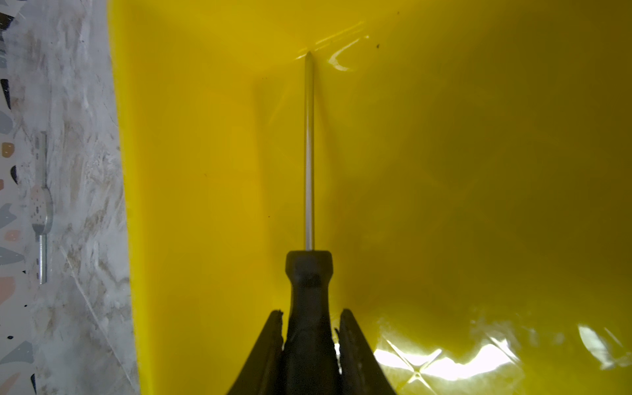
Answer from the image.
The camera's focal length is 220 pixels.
Input: How far does the spot at pixel (144, 124) sit from the spot at pixel (241, 117)? (Unit: inches) Round it.
Output: 2 in
Input: camera to the spot at pixel (111, 28) distance pls
(Unit: inches) Round it.
Output: 3 in
Input: Need the closer of the spot at pixel (144, 124) and the spot at pixel (241, 117) to the camera.
Output: The spot at pixel (144, 124)
Input: For this image, determine the depth of the spot at pixel (295, 43). (Unit: inches) Round it.
Output: 4 in
Input: Depth of the spot at pixel (99, 370) from the viewer? (Unit: inches) Round it.
Output: 10 in
Input: What's the distance from my viewpoint to the spot at pixel (300, 138)? (Unit: inches) Round it.
Output: 5 in
